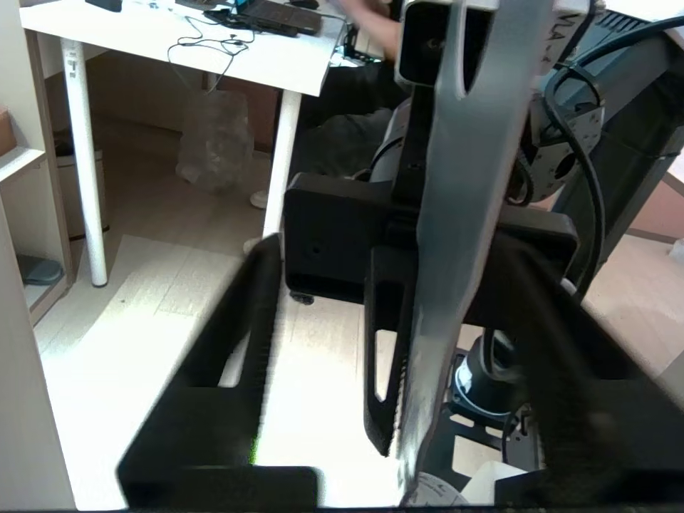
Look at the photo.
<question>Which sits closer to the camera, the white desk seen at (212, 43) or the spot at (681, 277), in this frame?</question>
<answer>the white desk seen at (212, 43)</answer>
